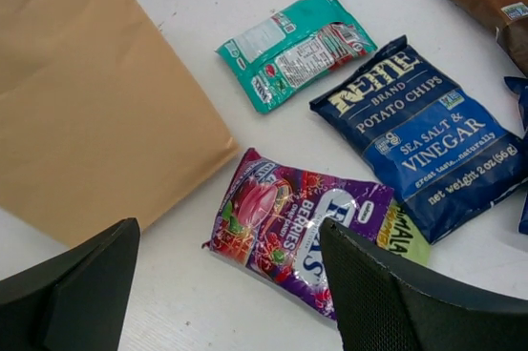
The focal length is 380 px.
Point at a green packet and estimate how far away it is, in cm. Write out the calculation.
Pixel: (310, 37)
Edge pixels: (240, 82), (351, 15)
Size in pixels = √((351 - 240)² + (82 - 15)²) = 130 px
Actual size ≈ 16.4 cm
Depth = focal length · actual size / size in pixels = 380 · 16.4 / 130 = 47.9 cm
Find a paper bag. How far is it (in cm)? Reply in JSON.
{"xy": [60, 107], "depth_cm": 31.3}
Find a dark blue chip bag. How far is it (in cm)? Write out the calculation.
Pixel: (433, 145)
Edge pixels: (364, 65), (488, 207)
Size in pixels = √((488 - 364)² + (207 - 65)²) = 189 px
Actual size ≈ 19.8 cm
Depth = focal length · actual size / size in pixels = 380 · 19.8 / 189 = 39.8 cm
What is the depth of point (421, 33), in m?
0.462
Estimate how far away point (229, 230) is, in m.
0.382
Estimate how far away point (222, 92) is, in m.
0.508
